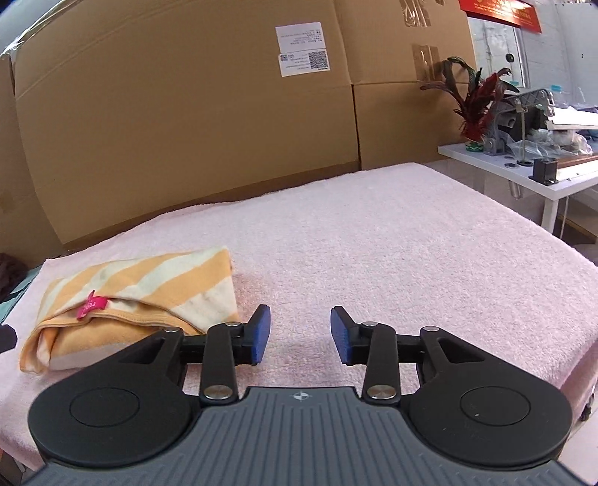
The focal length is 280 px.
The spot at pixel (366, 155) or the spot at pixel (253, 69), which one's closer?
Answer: the spot at pixel (253, 69)
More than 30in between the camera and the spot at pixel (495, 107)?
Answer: no
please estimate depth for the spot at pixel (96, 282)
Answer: about 7in
